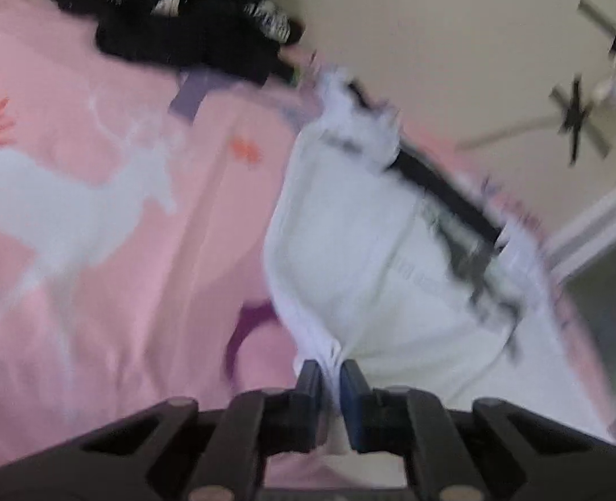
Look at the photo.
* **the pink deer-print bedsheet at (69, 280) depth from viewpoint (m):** 0.175
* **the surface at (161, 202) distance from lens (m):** 0.241
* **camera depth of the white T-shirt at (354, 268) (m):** 0.314
